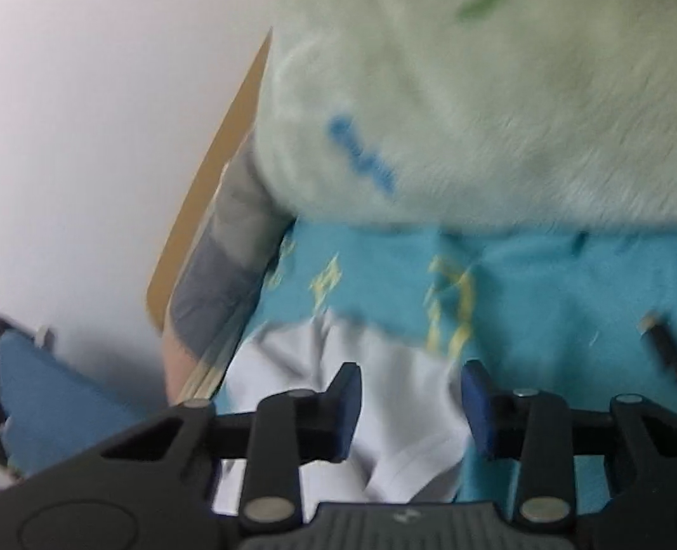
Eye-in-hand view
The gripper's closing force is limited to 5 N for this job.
In terms of depth, which comes first from the camera: the fluffy pale-green patterned blanket at column 624, row 59 or the spot at pixel column 525, row 294? Answer in a sentence. -> In this photo, of the fluffy pale-green patterned blanket at column 624, row 59 and the spot at pixel column 525, row 294, the one closer to the camera is the fluffy pale-green patterned blanket at column 624, row 59.
Please determine how far apart the fluffy pale-green patterned blanket at column 624, row 59 and the spot at pixel column 371, row 75 are. In inches, please. Answer in a sentence. -> In the real scene, the fluffy pale-green patterned blanket at column 624, row 59 and the spot at pixel column 371, row 75 are separated by 4.4in, point to point.
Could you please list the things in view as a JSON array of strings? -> ["fluffy pale-green blanket", "teal sheet with yellow markings", "bunched white cloth", "patchwork-like fabric at the bed's edge", "tan board", "pale wall", "blue object at the left", "small dark object at the right", "black gripper"]
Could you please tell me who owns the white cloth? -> I'm sorry, but the photo can't tell me who owns the white cloth.
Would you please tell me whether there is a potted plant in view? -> No, there isn't.
Give me the depth of the spot at pixel column 371, row 75. In inches, please. Answer in a sentence. -> Along the camera's viewing axis, the spot at pixel column 371, row 75 is 7.1in out.
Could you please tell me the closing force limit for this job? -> 5 N
